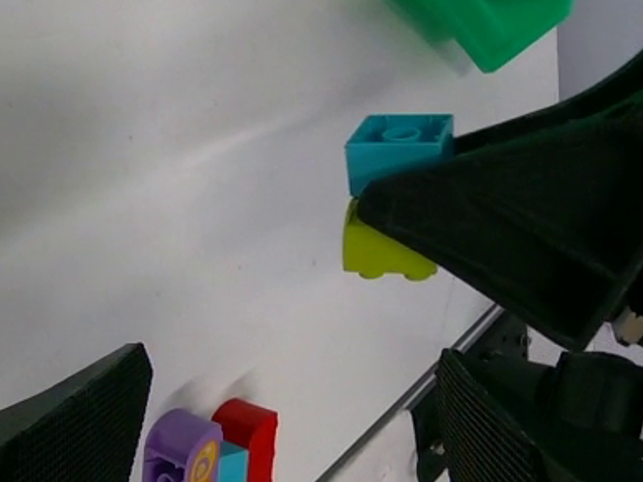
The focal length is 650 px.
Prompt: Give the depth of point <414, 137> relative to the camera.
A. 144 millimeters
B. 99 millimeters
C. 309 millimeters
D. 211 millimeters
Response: D

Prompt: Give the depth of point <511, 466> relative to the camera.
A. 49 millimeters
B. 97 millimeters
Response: B

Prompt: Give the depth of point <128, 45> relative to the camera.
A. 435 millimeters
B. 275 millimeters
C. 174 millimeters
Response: B

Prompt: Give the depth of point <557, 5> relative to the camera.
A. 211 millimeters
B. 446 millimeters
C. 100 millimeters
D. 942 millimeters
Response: B

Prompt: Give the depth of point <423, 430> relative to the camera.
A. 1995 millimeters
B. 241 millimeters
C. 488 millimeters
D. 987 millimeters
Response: C

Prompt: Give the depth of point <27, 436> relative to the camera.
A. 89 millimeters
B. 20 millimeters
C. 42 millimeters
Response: A

